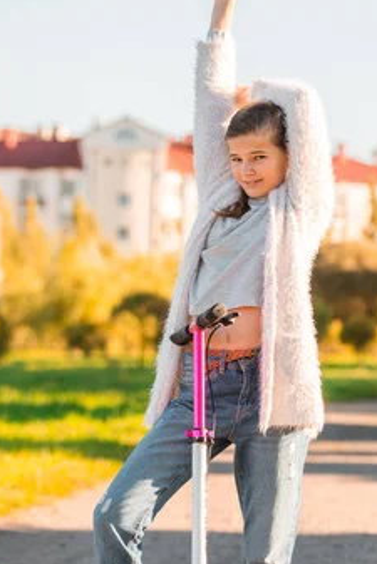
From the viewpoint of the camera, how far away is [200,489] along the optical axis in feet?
17.9

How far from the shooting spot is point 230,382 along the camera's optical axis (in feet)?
18.7

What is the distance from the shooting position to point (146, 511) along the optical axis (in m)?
5.58

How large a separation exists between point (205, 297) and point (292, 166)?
519mm

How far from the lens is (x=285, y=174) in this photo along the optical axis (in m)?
5.77

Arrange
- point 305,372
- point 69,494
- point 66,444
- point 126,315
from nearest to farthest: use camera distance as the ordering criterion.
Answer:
point 305,372 → point 69,494 → point 66,444 → point 126,315

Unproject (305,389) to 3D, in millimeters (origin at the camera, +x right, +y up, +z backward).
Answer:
(382, -349, -5624)

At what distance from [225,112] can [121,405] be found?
22.8m

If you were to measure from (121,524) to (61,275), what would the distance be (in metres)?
61.1

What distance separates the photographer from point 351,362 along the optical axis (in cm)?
5639

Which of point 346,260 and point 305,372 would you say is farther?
point 346,260

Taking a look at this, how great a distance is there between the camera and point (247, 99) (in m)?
6.04

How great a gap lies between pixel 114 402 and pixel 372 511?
16791mm

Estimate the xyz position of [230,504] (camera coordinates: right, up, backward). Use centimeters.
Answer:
(35, -185, -1431)

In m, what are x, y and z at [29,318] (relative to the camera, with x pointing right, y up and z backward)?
(-6.44, -1.49, -69.93)

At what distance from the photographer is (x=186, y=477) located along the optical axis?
5.76 meters

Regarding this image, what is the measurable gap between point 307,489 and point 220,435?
10271 mm

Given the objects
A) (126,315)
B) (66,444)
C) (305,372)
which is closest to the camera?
(305,372)

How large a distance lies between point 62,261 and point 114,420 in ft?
161

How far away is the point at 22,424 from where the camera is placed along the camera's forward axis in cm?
2446

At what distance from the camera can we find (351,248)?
5841 cm

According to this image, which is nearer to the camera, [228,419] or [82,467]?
[228,419]

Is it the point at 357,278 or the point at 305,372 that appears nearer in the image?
the point at 305,372
